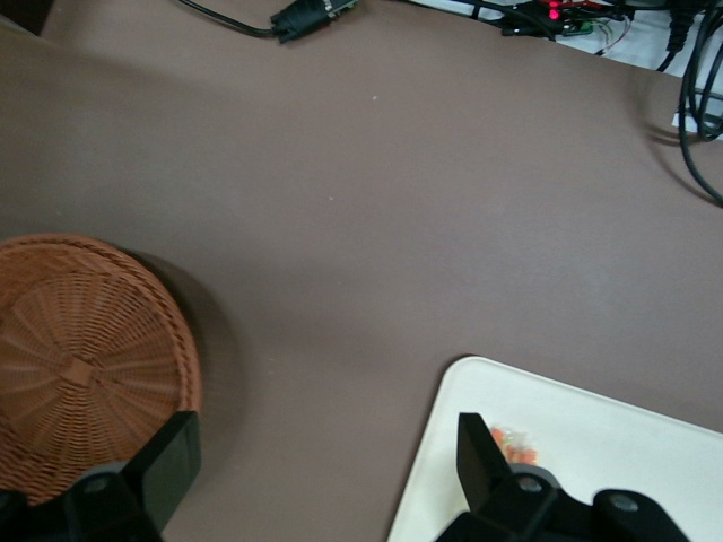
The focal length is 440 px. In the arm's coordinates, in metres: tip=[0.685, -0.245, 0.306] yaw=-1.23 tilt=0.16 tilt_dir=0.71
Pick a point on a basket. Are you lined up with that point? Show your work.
Basket: at (98, 358)
Where the gripper would land: (368, 321)
Gap right in the picture ≈ -0.285 m
Gap up in the picture ≈ -0.035 m
Picture right, in the arm's axes = (cos(yaw), sin(yaw)) = (cos(-1.23), sin(-1.23)) = (0.334, -0.942)
Picture up, in the arm's axes = (-sin(yaw), cos(yaw)) = (0.942, 0.334)
Move = gap right · picture right + gap up · picture up = -0.285 · (0.334, -0.942) + (-0.035) · (0.942, 0.334) = (-0.128, 0.257) m
Goal = tip + move = (0.685, -0.245) + (-0.128, 0.257) = (0.557, 0.012) m
Length of the move = √((-0.128)² + 0.257²) = 0.287 m
Lined up (within 0.02 m)? 0.287 ≥ 0.02, so no
